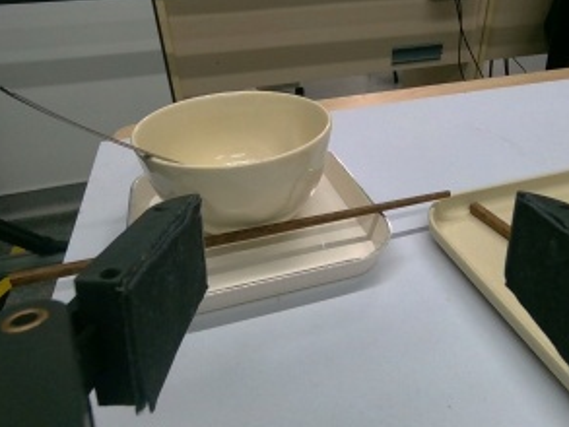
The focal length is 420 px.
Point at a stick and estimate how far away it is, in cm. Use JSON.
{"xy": [51, 272], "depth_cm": 21.2}
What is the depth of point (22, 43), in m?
1.17
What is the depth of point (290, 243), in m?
0.26
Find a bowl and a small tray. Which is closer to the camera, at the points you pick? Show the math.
Bowl: pixel (245, 138), depth: about 31.5 cm
Small tray: pixel (265, 266), depth: about 24.5 cm
Compare the depths: 24.5 < 31.5
Closer: small tray
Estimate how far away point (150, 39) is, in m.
1.27
